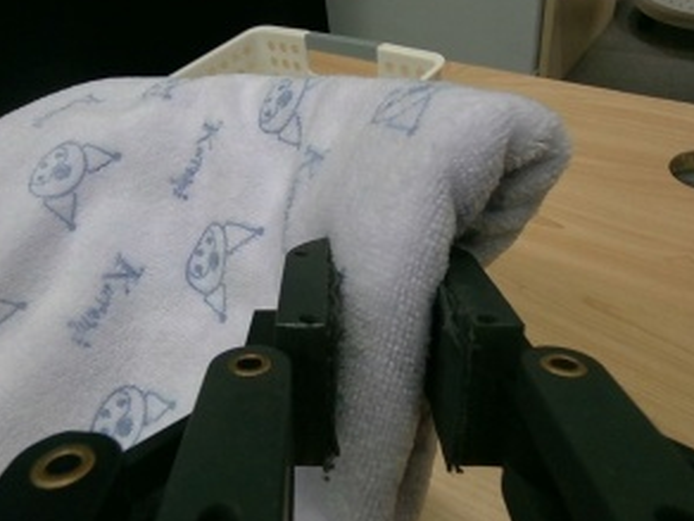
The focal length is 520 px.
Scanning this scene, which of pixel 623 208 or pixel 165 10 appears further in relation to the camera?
pixel 165 10

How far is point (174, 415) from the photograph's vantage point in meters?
0.112

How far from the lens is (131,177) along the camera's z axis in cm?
15.5

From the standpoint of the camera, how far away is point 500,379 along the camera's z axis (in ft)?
0.246

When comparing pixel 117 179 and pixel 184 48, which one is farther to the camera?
pixel 184 48

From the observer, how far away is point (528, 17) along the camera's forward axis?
1.350m

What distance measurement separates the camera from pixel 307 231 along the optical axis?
0.366 ft

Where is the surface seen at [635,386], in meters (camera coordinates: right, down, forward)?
(0.147, 0.064, 0.268)

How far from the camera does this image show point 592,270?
1.064 ft

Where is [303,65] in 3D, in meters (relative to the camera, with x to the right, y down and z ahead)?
(-0.040, -0.178, 0.467)

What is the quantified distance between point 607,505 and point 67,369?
0.125 metres

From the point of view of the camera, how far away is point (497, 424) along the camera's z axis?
3.04 inches

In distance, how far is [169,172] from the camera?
0.501 ft

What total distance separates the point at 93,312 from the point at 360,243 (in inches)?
3.26

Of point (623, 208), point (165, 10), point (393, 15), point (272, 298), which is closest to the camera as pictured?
point (272, 298)

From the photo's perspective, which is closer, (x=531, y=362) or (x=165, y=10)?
(x=531, y=362)

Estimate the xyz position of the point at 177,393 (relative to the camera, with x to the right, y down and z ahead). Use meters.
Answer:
(-0.038, 0.030, 0.115)

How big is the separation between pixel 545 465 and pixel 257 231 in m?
0.086

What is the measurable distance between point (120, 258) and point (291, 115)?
0.205 ft

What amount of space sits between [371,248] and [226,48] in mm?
432

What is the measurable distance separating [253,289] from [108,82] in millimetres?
109

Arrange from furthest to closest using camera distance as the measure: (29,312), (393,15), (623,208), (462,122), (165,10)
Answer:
(393,15), (165,10), (623,208), (29,312), (462,122)

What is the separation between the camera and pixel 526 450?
2.81 inches
